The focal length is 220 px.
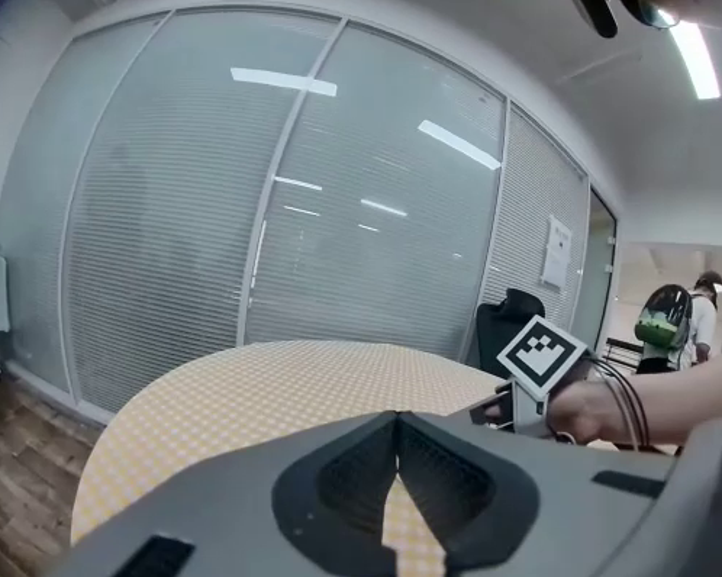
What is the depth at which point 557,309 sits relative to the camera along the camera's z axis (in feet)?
4.03

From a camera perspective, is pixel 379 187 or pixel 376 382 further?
pixel 379 187

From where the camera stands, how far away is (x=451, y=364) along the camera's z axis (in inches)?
28.62

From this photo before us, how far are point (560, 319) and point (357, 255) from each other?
1.59 m

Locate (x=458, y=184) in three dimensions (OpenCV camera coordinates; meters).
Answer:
(0.474, -0.528, 0.977)

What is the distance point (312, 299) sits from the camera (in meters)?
0.88

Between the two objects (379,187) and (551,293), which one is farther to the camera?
(551,293)

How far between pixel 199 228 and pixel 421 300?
0.98 m

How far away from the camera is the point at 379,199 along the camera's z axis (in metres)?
0.91

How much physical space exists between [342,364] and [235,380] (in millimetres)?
285

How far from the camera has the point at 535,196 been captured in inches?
43.12

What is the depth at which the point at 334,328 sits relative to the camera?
911 millimetres

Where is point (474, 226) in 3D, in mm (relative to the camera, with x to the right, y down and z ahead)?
(574, -327, 1015)

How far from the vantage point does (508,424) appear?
0.16 m

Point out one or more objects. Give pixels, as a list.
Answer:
- green backpack (666, 318)

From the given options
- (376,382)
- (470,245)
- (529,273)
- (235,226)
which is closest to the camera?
(376,382)

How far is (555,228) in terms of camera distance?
45.22 inches

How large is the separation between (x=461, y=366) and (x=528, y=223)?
1.02m
